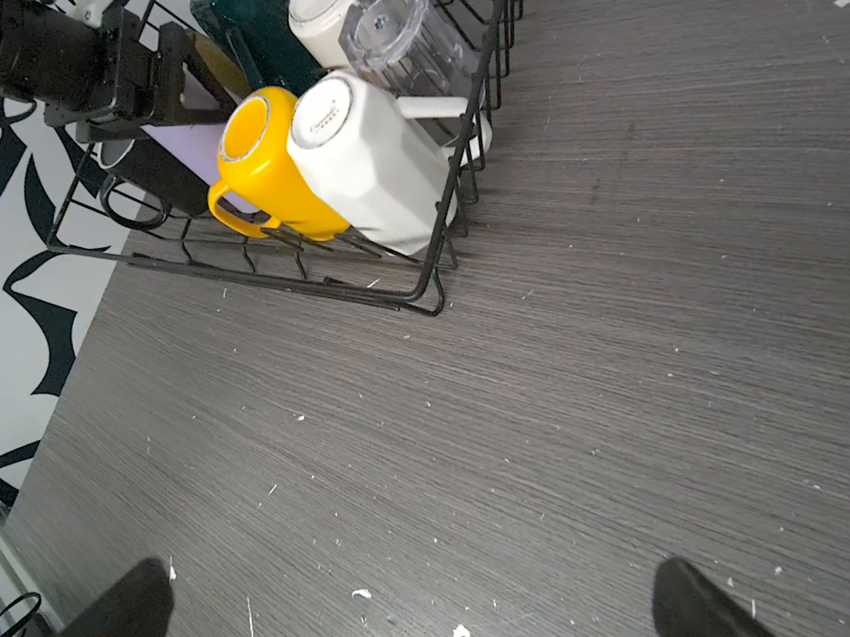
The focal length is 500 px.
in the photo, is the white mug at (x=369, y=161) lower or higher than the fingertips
higher
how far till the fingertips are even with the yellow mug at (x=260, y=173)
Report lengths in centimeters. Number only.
27.8
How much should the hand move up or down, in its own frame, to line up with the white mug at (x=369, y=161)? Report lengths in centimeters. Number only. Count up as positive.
2.5
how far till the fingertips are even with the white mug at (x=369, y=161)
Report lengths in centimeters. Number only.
22.6
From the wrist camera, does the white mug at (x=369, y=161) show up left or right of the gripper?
left
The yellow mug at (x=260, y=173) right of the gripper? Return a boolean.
false
